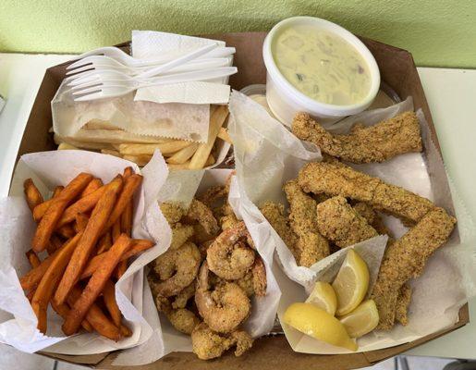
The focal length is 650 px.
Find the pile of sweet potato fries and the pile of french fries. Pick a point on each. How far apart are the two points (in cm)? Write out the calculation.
Pile of sweet potato fries: at (81, 252), depth ≈ 53.9 cm
Pile of french fries: at (151, 144), depth ≈ 60.9 cm
Gap in the image plane ≈ 10.6 cm
Depth gap = 60.9 - 53.9 = 7.0 cm
Distance = sqrt(gap in the image plane^2 + depth gap^2) = sqrt(10.6^2 + 7.0^2) = 12.7 cm
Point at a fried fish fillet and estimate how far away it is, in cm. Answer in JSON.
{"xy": [363, 190], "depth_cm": 56.7}
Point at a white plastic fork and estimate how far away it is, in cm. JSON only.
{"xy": [140, 63], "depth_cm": 61.2}
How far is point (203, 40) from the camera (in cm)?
62.3
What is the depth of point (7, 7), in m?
0.627
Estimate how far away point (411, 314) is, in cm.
56.0
